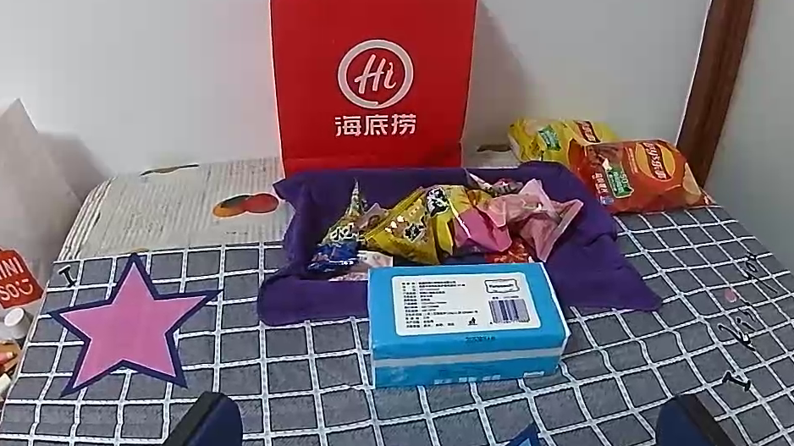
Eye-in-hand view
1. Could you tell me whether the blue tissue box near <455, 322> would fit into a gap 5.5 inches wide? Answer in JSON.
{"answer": true}
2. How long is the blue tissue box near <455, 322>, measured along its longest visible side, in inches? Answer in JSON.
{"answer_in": 6}
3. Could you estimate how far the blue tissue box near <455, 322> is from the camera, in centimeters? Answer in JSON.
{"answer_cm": 40}
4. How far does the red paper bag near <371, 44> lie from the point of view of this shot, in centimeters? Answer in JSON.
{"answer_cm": 53}
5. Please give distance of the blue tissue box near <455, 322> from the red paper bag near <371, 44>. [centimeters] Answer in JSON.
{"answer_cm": 32}
